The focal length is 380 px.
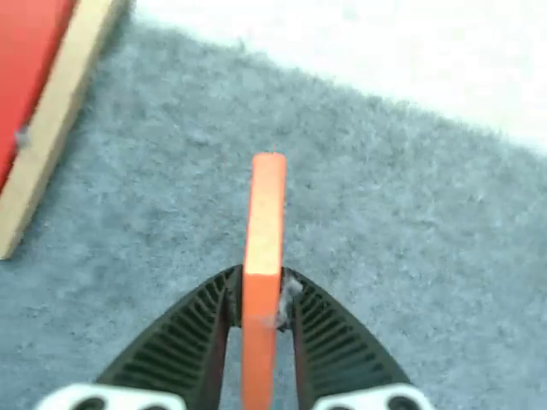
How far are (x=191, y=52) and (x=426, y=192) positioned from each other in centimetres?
11.1

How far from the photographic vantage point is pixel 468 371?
0.189 m

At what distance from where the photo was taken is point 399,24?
0.492ft

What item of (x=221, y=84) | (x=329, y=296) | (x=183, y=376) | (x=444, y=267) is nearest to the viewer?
(x=183, y=376)

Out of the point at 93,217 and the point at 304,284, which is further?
the point at 93,217

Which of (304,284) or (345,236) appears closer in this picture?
(304,284)

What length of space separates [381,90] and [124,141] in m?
0.103

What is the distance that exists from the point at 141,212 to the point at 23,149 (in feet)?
0.152

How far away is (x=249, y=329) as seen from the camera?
107 mm

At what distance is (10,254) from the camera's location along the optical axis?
15.2 cm

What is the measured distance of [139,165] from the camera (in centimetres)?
15.3

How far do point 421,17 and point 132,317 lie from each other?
0.169 m

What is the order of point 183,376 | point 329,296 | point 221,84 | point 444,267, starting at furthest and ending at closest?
point 444,267, point 221,84, point 329,296, point 183,376

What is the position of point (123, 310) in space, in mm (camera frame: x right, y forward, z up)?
(-68, 164, -45)

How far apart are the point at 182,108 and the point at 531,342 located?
7.70 inches

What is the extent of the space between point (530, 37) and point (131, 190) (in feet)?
0.565

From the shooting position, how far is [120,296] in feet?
0.535

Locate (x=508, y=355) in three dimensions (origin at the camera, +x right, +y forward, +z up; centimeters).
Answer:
(11.1, 18.9, -7.4)

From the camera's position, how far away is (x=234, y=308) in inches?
4.29

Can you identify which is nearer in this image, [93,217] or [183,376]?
[183,376]

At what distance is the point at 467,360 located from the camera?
0.188 metres

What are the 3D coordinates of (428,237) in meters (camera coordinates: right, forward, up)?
(0.065, 0.172, -0.014)

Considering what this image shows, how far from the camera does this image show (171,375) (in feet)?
0.261
